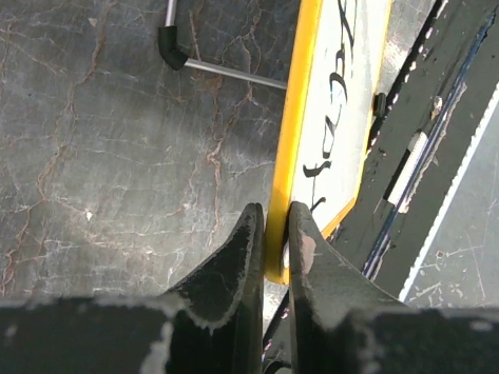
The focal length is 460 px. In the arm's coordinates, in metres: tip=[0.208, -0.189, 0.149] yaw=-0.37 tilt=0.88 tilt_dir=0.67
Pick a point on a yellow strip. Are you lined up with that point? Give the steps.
Yellow strip: pixel (304, 52)
Where the gripper would land if it went straight down: (149, 156)
Offset right in the image ≈ 0.001 m
Offset up in the image ≈ 0.051 m
Image right, in the arm's axes = (cos(yaw), sin(yaw)) = (cos(-0.37), sin(-0.37)) = (0.932, -0.362)
Image up, in the arm's axes = (-sin(yaw), cos(yaw)) = (0.362, 0.932)
Move = offset right × image right + offset up × image up = 0.001 × (0.932, -0.362) + 0.051 × (0.362, 0.932) = (0.019, 0.047) m
Goal = tip + move = (0.208, -0.189) + (0.019, 0.047) = (0.227, -0.142) m
Distance to move = √(0.019² + 0.047²) = 0.051 m
Lined up (within 0.02 m)? 0.051 ≥ 0.02, so no
